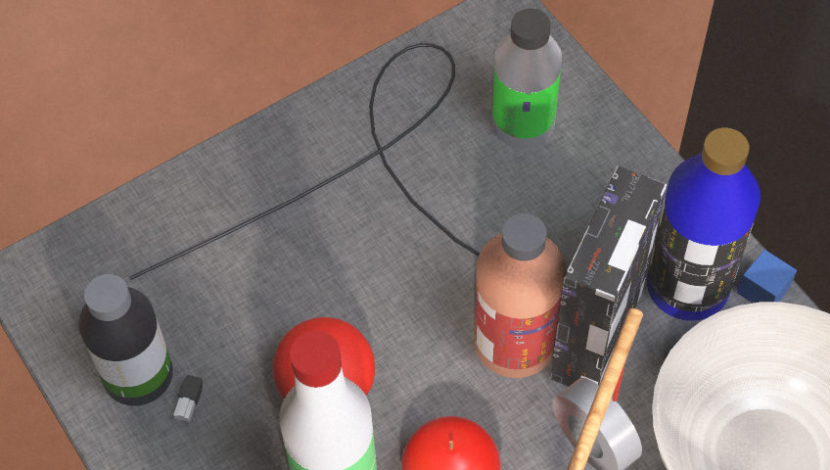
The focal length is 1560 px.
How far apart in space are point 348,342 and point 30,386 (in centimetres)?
113.4

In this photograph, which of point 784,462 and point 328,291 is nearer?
point 784,462

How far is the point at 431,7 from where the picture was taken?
2.469 metres

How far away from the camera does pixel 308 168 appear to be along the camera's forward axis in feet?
4.199

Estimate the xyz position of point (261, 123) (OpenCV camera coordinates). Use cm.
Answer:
(-12.8, -9.3, 130.3)

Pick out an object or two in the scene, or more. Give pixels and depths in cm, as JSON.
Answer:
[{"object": "bottle", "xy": [704, 228], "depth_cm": 108.8}, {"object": "cube", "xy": [766, 279], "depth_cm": 118.7}]

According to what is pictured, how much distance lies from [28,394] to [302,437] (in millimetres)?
1237

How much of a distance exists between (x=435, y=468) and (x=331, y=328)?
13.0 cm

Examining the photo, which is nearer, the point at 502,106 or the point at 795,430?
the point at 795,430

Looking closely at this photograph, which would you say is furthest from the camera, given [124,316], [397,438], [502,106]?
[502,106]

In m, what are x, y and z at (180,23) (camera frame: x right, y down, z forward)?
(-0.369, -0.334, 2.462)

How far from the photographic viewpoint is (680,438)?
3.712 ft

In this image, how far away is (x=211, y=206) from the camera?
1263mm

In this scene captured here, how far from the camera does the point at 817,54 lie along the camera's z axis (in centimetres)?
155.2

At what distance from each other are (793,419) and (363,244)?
35.6 centimetres

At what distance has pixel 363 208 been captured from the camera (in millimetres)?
1260

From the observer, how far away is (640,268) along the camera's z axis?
1.129 meters

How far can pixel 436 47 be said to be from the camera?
1.338 meters
